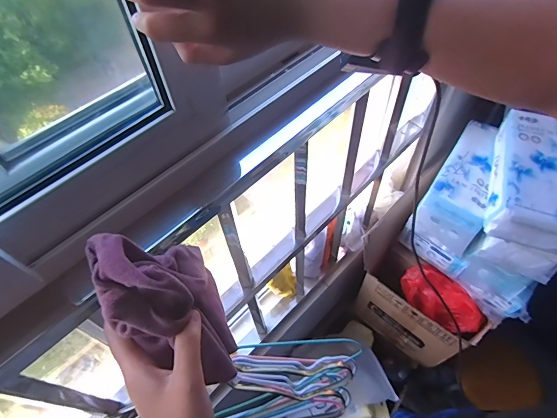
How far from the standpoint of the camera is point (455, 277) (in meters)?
0.85

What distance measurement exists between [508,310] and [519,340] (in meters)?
0.69

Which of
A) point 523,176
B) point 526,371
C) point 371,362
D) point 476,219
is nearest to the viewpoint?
point 523,176

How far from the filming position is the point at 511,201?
619 mm

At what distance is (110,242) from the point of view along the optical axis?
0.766ft

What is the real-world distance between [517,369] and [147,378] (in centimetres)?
127.3

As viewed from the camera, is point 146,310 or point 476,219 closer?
point 146,310

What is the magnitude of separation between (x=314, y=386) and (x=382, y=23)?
0.50 metres

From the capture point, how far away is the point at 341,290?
1.12 metres

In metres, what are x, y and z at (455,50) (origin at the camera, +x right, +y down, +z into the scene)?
(0.121, -0.108, 0.245)

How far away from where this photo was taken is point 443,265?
856 mm

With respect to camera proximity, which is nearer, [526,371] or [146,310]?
[146,310]

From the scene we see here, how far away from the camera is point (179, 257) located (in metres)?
0.27

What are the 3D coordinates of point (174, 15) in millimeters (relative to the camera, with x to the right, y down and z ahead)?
(-66, -122, 227)

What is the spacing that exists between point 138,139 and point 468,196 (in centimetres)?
63.5

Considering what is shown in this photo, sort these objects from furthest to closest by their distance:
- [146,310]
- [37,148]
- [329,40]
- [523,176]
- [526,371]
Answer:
[526,371] > [523,176] > [37,148] > [329,40] > [146,310]

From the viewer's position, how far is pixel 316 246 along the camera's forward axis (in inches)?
32.79

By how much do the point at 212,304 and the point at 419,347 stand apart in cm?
84.2

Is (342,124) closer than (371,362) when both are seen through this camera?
Yes

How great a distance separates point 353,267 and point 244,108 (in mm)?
797

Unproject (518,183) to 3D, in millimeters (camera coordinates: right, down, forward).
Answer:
(423, -45, 635)

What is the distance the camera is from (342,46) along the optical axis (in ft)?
0.90

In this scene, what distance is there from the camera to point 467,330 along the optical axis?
2.837 ft
